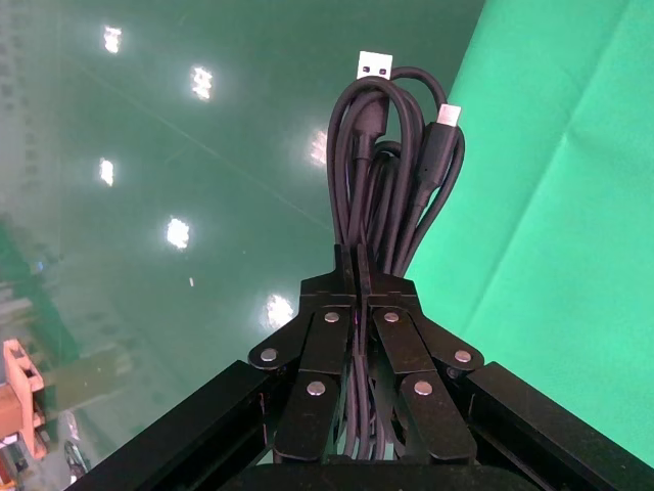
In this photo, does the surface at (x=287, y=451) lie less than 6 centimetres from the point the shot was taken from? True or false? False.
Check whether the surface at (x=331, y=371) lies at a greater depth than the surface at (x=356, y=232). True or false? False.
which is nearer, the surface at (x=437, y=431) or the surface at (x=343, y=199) surface at (x=437, y=431)
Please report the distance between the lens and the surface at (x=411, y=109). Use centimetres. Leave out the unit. 14.2
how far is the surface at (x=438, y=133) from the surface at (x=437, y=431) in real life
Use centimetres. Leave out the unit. 9.5
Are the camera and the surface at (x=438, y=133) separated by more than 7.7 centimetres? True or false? True.
